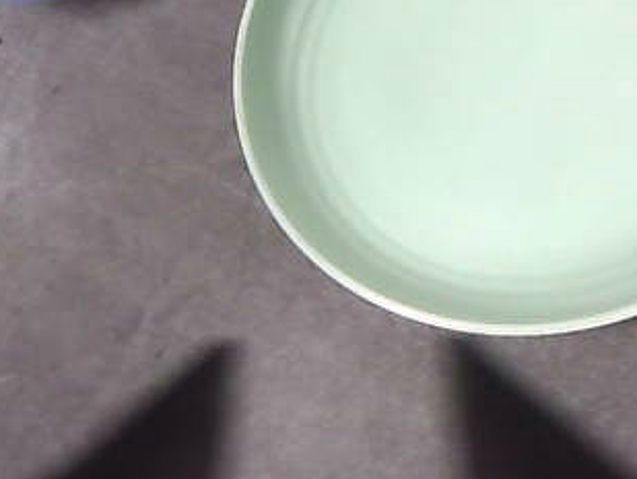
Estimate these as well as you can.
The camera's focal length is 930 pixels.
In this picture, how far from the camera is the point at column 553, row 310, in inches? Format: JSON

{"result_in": 11.0}

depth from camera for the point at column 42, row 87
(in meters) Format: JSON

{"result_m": 0.389}

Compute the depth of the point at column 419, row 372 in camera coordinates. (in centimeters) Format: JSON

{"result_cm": 30.6}

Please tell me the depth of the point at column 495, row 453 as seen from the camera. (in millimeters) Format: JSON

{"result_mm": 94}

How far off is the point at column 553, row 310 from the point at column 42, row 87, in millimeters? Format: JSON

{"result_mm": 232}

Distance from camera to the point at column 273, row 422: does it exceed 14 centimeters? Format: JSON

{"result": true}

